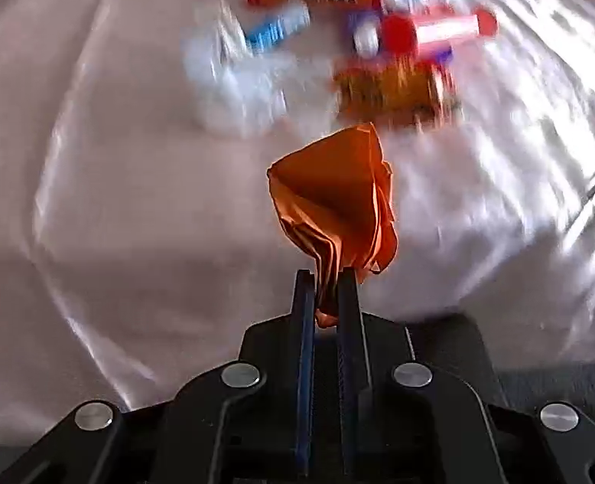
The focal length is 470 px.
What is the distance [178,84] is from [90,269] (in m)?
0.12

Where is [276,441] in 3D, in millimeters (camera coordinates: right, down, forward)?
(-4, 32, 70)

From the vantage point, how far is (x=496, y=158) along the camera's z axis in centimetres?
26.0

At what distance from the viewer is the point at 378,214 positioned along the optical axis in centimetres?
12.0

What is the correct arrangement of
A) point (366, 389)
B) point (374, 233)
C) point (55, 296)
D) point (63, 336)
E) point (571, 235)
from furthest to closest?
point (571, 235), point (63, 336), point (55, 296), point (374, 233), point (366, 389)

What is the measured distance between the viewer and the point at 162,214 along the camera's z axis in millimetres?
207

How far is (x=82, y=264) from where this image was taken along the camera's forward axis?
196 millimetres

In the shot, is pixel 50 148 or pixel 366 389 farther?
pixel 50 148

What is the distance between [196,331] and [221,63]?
151 mm

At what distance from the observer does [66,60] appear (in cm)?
25.4

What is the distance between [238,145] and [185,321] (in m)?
0.10

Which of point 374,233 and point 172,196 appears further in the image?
point 172,196

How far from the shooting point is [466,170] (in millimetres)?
251

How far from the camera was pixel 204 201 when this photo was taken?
21.4 cm

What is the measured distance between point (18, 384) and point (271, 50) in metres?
0.28

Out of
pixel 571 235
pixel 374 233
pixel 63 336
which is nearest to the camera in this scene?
pixel 374 233

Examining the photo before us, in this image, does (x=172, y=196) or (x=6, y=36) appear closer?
(x=172, y=196)

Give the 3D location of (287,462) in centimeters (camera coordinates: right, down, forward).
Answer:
(-0.2, 3.5, 6.8)

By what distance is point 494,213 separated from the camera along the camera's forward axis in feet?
0.78

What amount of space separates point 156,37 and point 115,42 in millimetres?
28

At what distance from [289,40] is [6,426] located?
1.248ft

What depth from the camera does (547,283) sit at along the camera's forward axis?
12.29 inches

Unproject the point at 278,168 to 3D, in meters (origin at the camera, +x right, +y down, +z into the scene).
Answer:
(-0.005, -0.020, 0.124)
